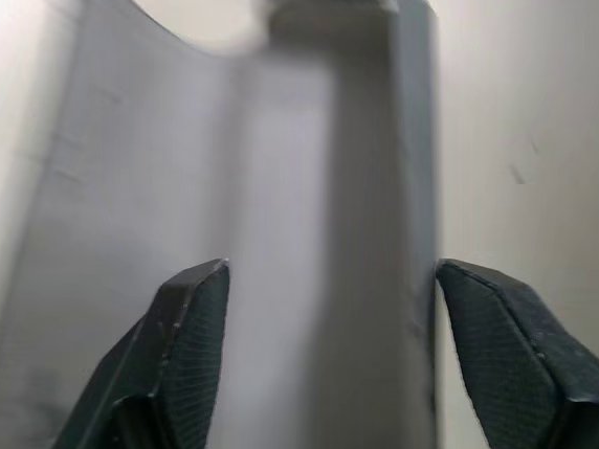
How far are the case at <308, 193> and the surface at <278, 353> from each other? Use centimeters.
5.1 cm

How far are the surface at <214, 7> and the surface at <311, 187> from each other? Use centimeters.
8.2 cm

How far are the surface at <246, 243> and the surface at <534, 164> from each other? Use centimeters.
9.6 cm

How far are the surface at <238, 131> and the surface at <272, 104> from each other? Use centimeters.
1.5 cm

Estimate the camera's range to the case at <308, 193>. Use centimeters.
13.4 cm

